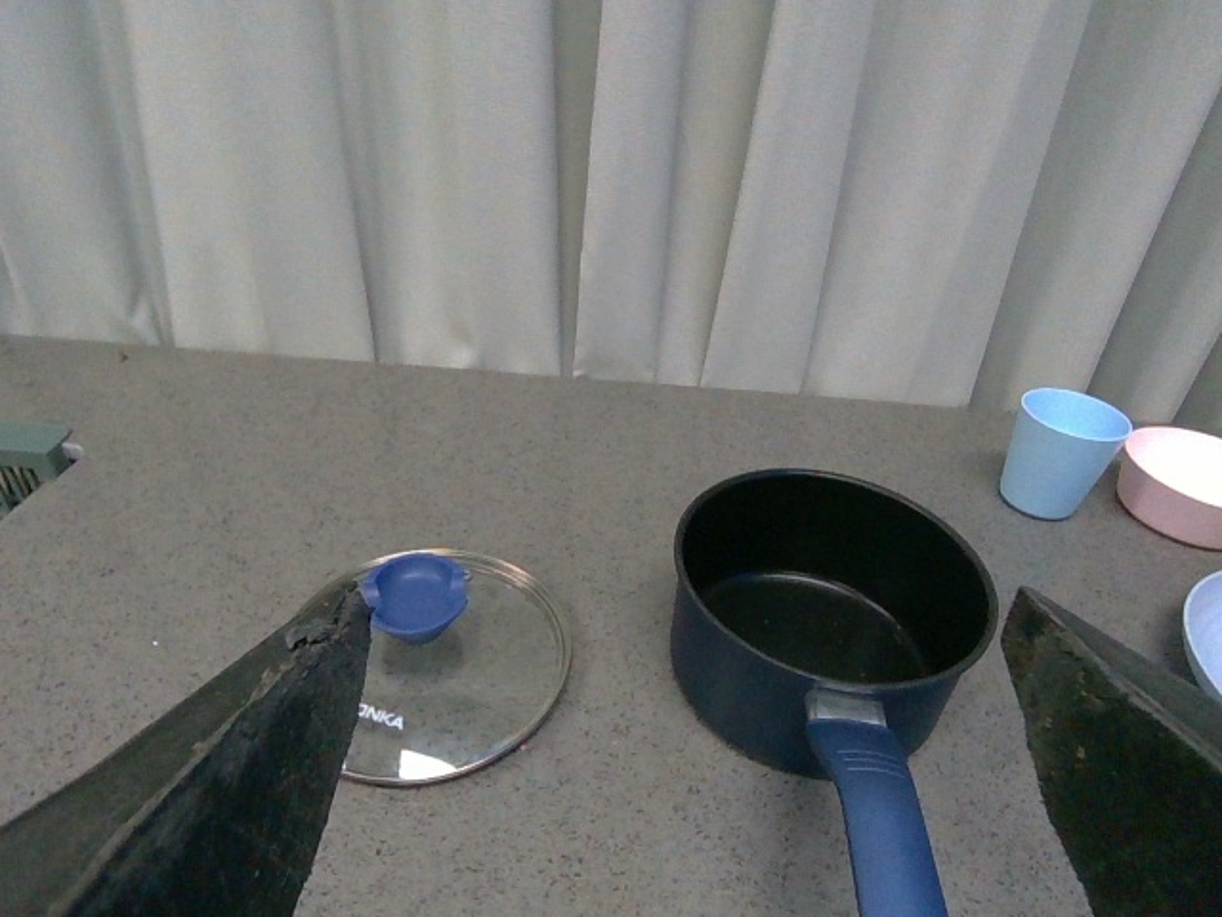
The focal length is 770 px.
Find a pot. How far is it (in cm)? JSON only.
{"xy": [833, 606], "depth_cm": 48.0}
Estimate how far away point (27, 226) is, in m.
0.685
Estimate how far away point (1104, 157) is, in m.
0.623
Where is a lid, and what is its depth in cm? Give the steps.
Position in the image: (468, 679)
Opposite edges: (440, 548), (463, 772)
Size in the image = sqrt((463 - 440)**2 + (772 - 548)**2) = 225 px
Actual size ~ 12.1 cm
Distance from the camera = focal length * actual size / size in the image = 770 * 12.1 / 225 = 41.4 cm
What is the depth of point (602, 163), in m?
0.609
